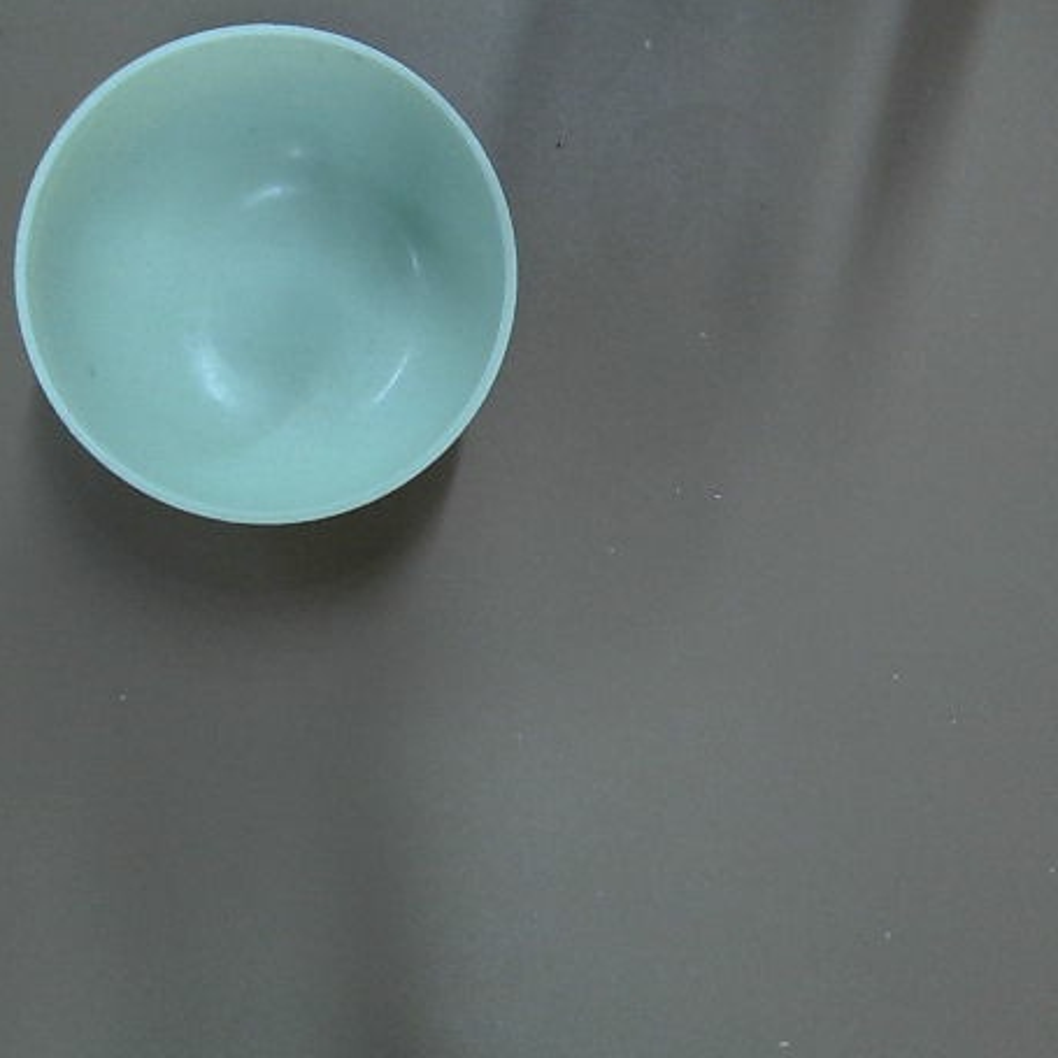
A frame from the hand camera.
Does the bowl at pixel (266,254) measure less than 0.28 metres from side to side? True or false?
True
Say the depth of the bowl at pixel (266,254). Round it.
34 centimetres
